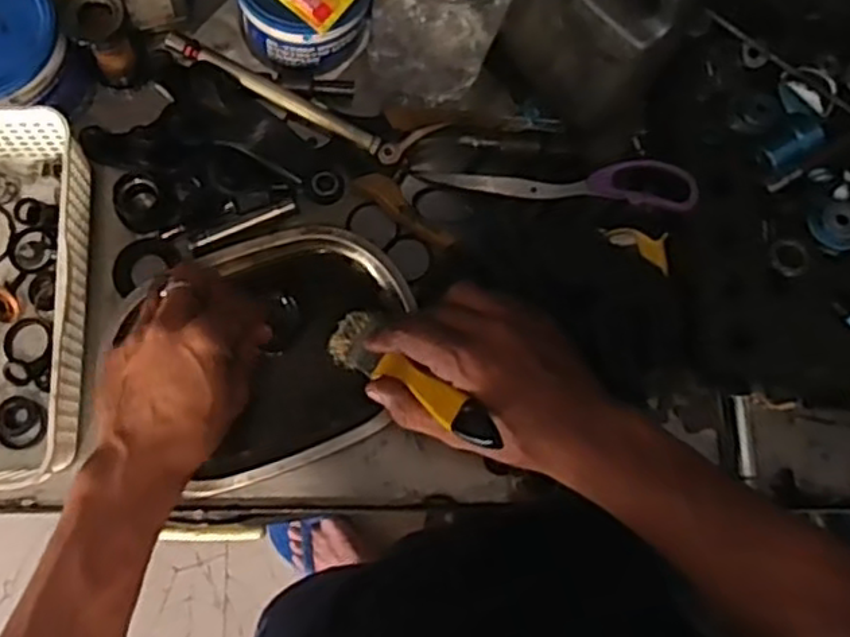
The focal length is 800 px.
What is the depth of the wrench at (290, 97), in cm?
60.4
